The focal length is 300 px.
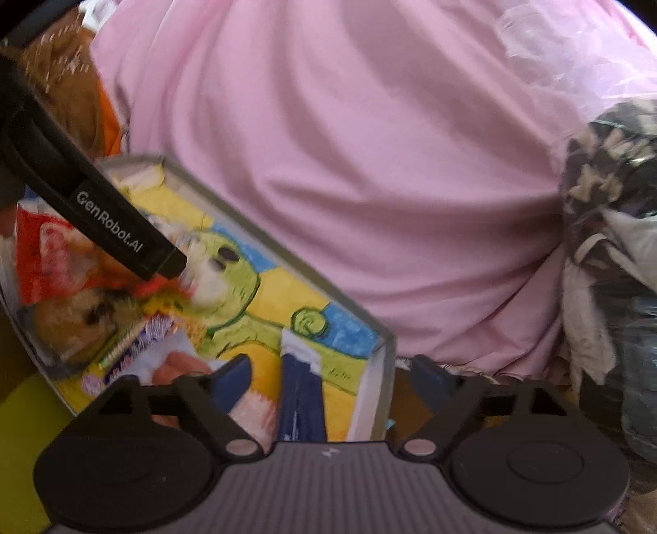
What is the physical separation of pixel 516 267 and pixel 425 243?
14.9 cm

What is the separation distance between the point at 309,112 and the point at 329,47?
0.336 ft

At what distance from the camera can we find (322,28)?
0.934 feet

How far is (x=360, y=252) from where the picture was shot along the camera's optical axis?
0.335m

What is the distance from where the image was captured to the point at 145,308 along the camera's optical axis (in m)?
0.182

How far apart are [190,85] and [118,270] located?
284mm

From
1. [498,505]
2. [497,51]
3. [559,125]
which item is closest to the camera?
[498,505]

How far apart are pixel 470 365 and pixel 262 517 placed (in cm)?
34.8

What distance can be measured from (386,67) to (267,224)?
0.248 metres

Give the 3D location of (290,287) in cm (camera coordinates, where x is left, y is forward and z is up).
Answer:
(4.2, 31.3, -0.3)

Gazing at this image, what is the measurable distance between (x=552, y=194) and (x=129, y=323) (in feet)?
1.532

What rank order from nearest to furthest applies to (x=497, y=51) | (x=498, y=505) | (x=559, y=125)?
1. (x=498, y=505)
2. (x=559, y=125)
3. (x=497, y=51)

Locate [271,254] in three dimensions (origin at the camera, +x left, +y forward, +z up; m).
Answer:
(0.065, 0.326, 0.033)

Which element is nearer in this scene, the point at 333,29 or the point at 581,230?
the point at 581,230

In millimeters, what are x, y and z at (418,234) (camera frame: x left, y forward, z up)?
(-98, 332, 57)

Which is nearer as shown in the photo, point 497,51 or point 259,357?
point 259,357

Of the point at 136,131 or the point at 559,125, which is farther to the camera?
the point at 136,131

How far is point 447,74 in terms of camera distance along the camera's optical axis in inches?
11.63

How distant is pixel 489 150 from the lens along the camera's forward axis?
1.081ft

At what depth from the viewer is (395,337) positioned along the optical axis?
1.016 ft

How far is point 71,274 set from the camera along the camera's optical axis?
13.4 cm

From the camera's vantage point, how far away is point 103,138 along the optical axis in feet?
0.824

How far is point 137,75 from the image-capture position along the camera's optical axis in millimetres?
276
